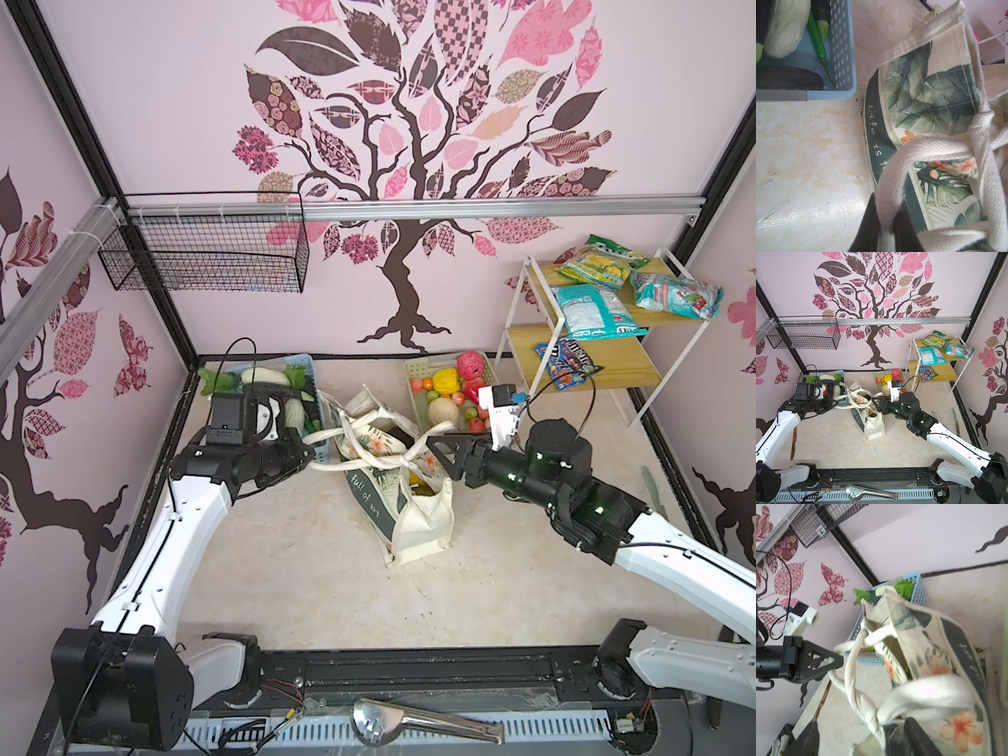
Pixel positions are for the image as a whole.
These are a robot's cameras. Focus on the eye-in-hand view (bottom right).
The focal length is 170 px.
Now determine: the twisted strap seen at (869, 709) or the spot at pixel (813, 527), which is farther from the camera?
spot at pixel (813, 527)

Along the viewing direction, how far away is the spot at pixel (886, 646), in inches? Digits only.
9.9

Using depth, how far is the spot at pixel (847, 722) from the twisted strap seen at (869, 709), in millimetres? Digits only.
355

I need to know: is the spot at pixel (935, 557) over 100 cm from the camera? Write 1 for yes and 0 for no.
0

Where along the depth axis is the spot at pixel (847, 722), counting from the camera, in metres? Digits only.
0.478

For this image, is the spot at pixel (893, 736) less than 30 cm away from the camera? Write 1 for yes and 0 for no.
1

